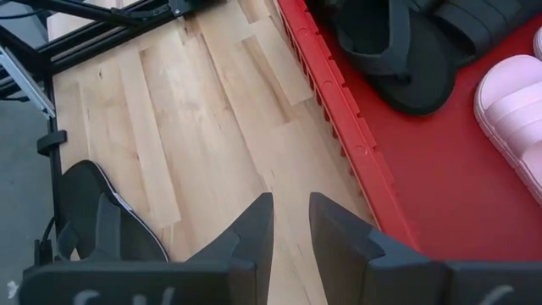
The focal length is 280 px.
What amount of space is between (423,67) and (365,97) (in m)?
0.09

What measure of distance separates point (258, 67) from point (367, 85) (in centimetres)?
19.1

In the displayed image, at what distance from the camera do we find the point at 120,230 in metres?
0.38

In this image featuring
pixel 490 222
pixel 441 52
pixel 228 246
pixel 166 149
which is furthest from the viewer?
pixel 166 149

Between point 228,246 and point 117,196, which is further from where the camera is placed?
point 117,196

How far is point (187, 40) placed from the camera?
0.55 m

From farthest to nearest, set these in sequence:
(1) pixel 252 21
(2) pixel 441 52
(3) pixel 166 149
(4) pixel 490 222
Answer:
(1) pixel 252 21 → (3) pixel 166 149 → (2) pixel 441 52 → (4) pixel 490 222

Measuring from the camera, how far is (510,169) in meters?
0.36

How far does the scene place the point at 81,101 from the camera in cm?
54.8

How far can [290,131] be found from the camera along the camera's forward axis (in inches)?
17.42

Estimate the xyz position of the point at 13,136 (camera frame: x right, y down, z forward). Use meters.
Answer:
(-0.509, -0.034, 0.543)

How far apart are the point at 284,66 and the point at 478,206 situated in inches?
13.97

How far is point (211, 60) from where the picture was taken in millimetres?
522

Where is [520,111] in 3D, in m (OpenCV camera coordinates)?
(0.303, -0.051, 0.328)

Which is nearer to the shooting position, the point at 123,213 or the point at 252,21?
the point at 123,213

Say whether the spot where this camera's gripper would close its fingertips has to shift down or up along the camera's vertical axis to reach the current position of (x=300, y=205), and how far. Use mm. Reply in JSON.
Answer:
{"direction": "down", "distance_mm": 56}

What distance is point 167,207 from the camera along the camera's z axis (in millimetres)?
435

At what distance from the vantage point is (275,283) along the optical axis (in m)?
0.37

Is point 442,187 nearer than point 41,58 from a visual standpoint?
Yes

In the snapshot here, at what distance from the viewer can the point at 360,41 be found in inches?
15.64

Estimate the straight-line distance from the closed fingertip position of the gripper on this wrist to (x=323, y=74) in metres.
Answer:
0.16

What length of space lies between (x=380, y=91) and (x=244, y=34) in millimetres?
280

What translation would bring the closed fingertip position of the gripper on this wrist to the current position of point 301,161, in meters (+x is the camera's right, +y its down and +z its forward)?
(0.039, -0.007, 0.313)

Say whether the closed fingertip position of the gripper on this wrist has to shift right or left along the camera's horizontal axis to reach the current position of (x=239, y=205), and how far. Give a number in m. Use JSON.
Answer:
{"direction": "left", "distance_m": 0.055}

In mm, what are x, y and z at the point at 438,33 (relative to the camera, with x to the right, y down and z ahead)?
(254, -180, 408)

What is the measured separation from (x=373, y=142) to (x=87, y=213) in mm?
439

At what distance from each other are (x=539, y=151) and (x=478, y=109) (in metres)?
0.08
